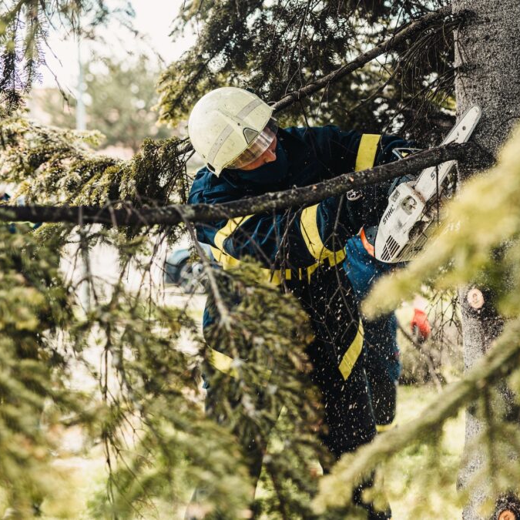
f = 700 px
Q: From where this photo was taken, how far away is the white helmet seen at (230, 127), in m?
A: 2.16 m
Q: From where this photo was taken, how far away is the spot at (202, 74), in m?
A: 2.69 m
Q: From where this photo was taken, how far away is the face shield seen at (256, 146), in m?
A: 2.22 m
